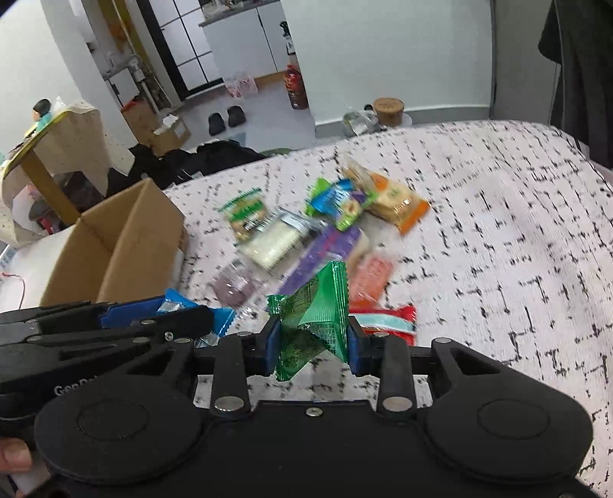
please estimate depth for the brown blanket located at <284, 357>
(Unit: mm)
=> I don't see a brown blanket.
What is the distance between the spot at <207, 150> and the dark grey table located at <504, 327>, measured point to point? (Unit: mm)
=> I don't see any dark grey table in this image.
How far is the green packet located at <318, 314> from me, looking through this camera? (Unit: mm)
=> 121 millimeters
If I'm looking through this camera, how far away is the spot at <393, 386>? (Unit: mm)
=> 63 millimeters
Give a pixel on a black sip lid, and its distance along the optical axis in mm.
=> I don't see any black sip lid in this image.
